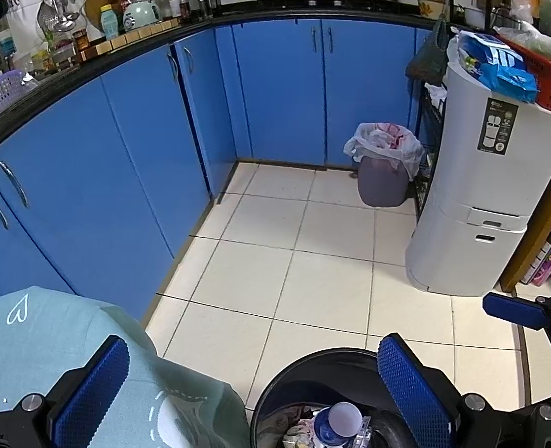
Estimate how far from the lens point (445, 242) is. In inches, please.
31.5
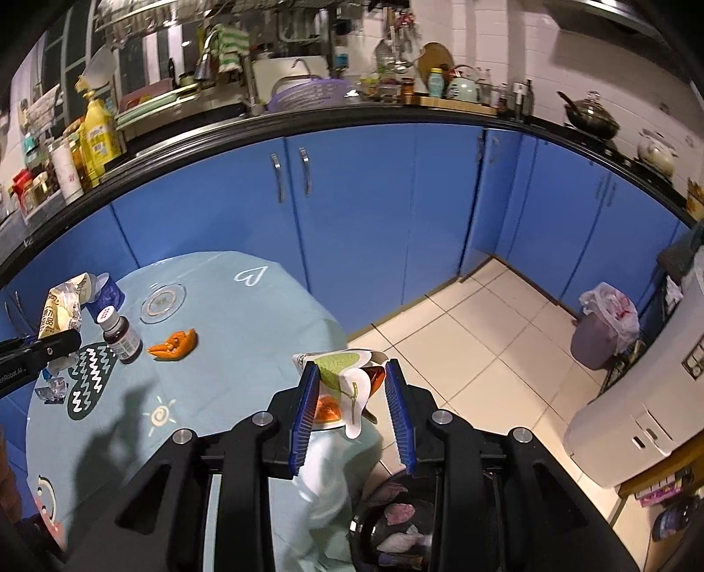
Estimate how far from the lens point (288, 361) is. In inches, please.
10.3
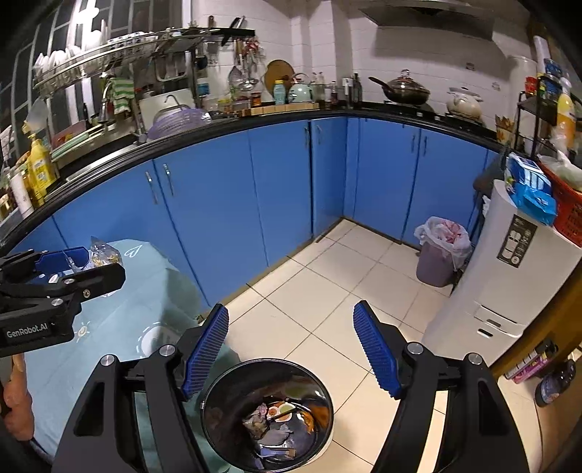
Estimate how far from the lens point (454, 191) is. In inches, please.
35.6
